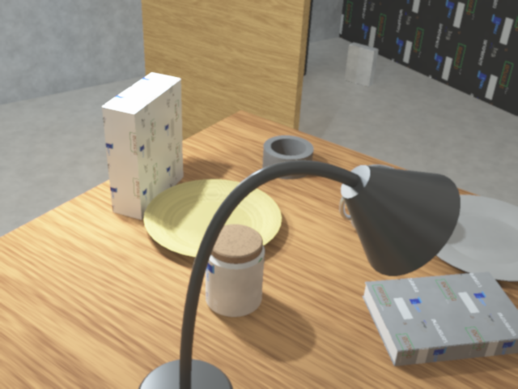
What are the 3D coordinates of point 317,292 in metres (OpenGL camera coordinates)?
(0.094, -0.158, -0.987)

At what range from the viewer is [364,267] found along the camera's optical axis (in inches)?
41.16

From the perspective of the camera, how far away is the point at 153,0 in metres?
2.781

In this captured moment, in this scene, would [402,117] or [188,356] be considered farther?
[402,117]

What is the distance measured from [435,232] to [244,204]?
1.942 feet

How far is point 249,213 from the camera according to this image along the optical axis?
1157 millimetres

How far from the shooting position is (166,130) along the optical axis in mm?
1141

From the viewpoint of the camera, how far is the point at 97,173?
277.3 centimetres

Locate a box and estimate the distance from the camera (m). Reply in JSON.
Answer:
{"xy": [143, 143], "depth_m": 1.069}

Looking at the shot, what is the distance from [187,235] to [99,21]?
266.2cm

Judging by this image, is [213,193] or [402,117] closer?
[213,193]

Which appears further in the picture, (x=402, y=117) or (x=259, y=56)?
(x=402, y=117)

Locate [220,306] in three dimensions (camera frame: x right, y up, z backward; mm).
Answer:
(-57, -167, -918)

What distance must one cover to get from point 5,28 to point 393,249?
303.5 centimetres

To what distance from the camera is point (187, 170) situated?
1.288m

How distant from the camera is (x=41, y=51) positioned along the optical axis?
3315 mm

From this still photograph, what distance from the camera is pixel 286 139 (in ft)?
4.357

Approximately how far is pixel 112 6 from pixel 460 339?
3.050 meters
